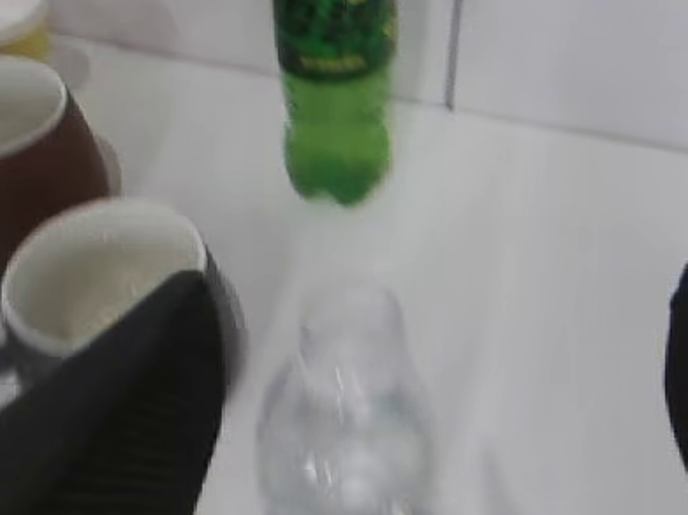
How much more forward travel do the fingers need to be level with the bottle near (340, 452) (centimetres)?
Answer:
7.9 centimetres ahead.
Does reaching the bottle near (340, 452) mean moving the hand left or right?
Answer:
For the bottle near (340, 452), it's left.
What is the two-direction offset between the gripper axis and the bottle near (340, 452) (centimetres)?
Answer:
Move 2.8 centimetres left and 9.5 centimetres down.
